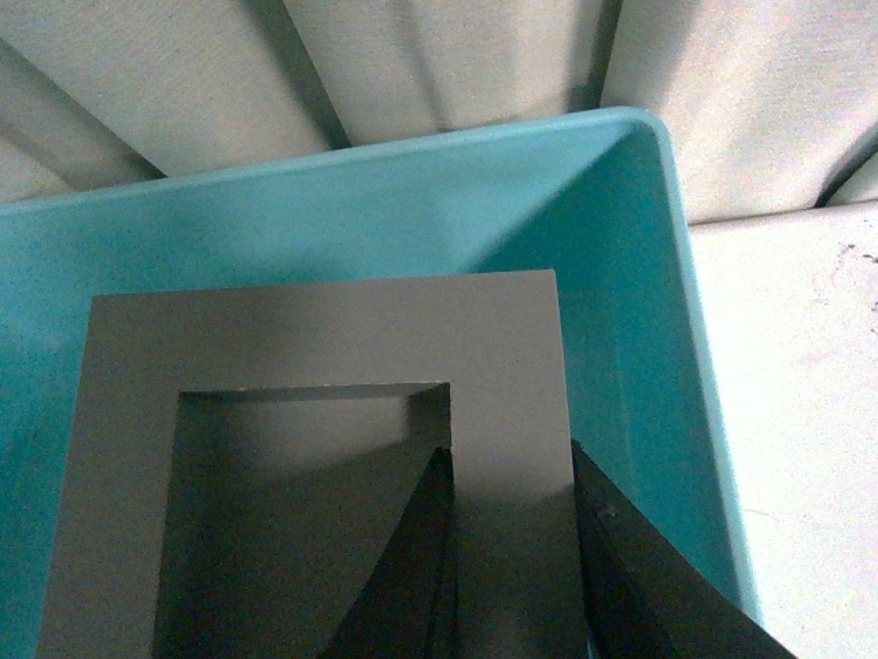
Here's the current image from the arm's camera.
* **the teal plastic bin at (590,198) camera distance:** 18.5 centimeters
